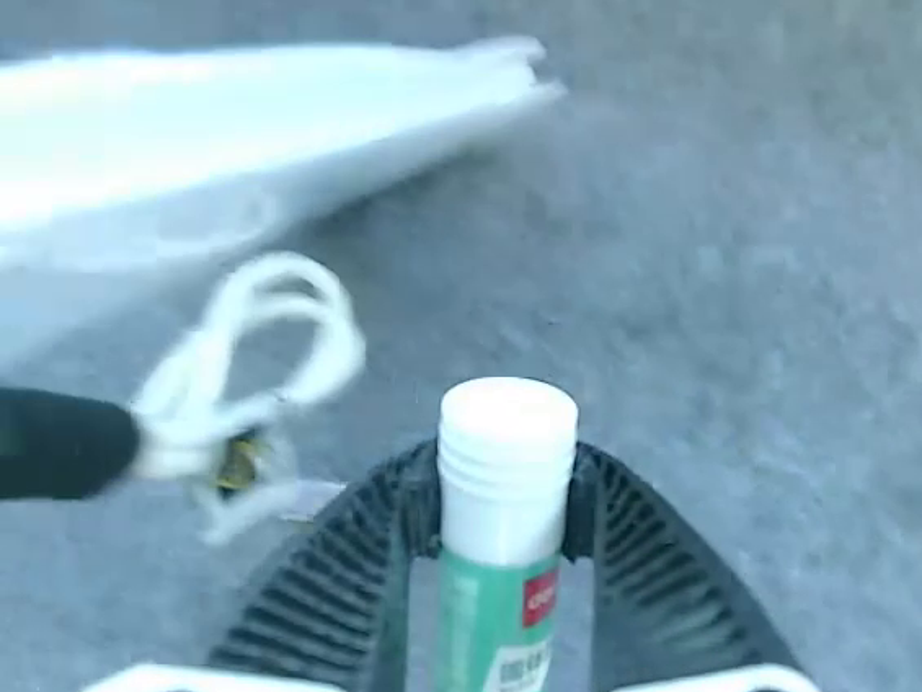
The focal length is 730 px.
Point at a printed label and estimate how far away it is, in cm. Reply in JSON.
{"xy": [498, 609], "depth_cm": 11.9}
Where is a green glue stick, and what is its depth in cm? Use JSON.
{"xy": [506, 426], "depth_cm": 11.2}
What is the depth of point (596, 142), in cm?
27.0
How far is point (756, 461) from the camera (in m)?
0.250
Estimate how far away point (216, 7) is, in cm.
31.2
